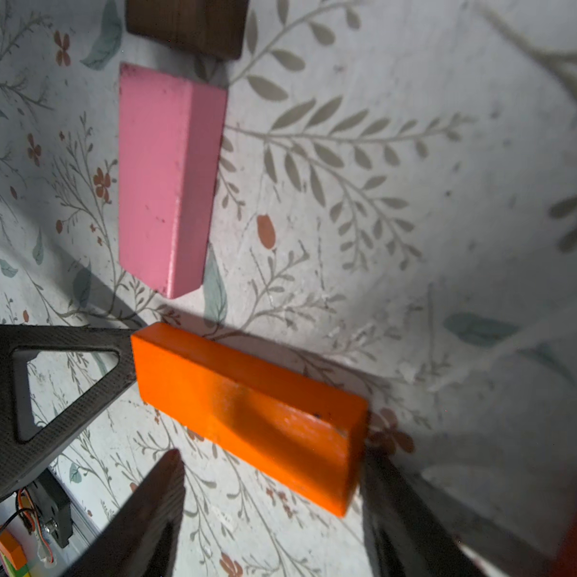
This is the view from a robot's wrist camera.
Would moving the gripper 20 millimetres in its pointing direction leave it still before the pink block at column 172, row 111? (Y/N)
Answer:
Y
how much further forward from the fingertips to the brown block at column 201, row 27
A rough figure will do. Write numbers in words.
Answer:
Twenty-eight millimetres
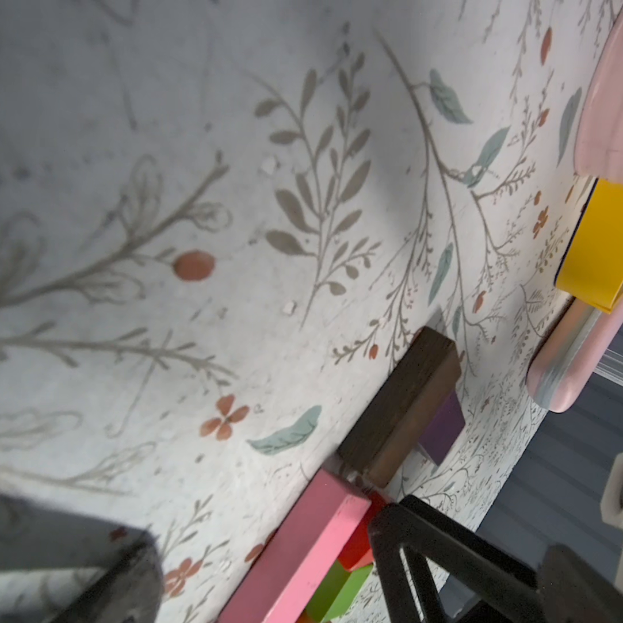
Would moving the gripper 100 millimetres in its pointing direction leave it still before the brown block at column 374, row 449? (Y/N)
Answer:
N
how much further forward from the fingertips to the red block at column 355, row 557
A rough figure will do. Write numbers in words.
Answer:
Forty-three millimetres
